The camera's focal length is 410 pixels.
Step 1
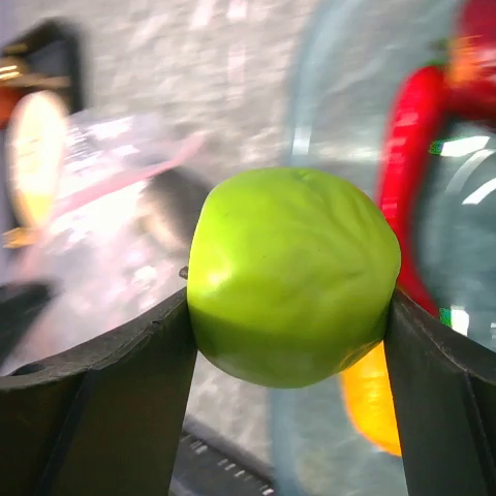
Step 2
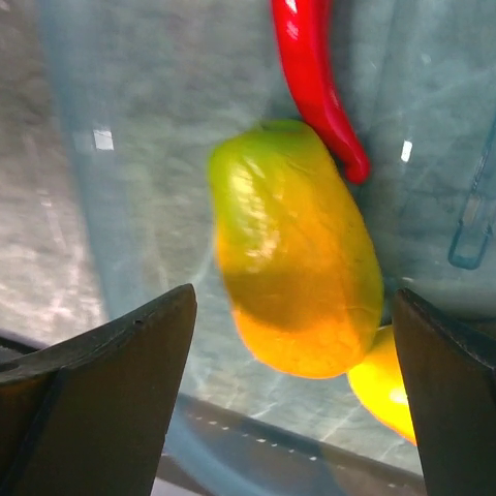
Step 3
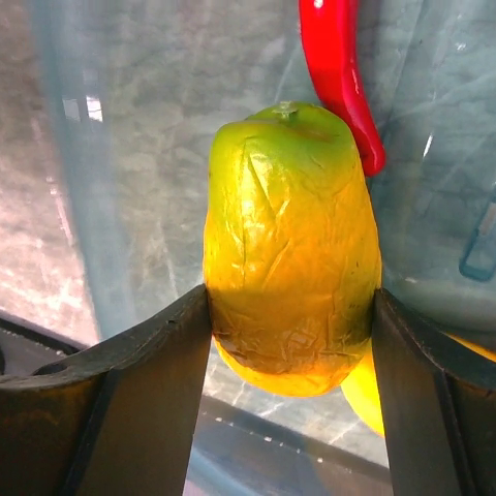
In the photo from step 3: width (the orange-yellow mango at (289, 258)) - 6 centimeters.
